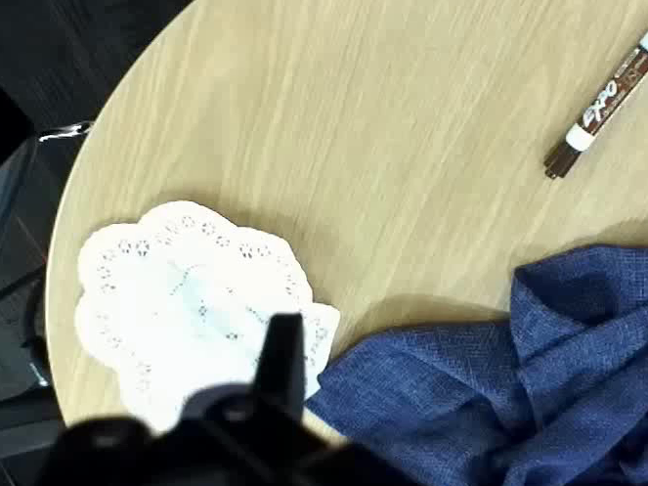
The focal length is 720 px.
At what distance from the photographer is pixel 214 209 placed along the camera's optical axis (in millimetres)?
573

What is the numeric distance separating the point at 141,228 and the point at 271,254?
10.8 cm

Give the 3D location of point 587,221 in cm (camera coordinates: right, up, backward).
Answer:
(19.6, 1.6, -52.4)

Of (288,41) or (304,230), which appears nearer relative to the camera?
(288,41)

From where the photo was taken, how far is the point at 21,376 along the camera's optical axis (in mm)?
1656

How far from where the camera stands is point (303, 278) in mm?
575

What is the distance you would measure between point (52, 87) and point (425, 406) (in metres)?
1.063

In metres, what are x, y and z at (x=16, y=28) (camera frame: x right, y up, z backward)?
(-0.551, 0.384, -1.329)

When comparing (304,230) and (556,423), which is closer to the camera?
(556,423)

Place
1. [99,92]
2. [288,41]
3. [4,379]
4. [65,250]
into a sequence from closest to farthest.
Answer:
1. [288,41]
2. [65,250]
3. [99,92]
4. [4,379]

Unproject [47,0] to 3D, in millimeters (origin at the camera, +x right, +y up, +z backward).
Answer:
(-484, 425, -1298)

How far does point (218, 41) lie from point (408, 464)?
0.363 metres

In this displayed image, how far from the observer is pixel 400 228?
0.551 metres

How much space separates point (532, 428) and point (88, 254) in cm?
38.8

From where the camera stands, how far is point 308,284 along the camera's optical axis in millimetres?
581

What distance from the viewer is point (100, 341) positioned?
2.101 ft

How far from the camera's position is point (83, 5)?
1.290m

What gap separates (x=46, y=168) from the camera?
1422 mm

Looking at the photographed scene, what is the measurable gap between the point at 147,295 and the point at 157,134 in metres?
0.141

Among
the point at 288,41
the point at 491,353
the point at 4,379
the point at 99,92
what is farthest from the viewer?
the point at 4,379

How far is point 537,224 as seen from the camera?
0.532 m

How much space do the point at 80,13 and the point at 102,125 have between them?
0.843 m
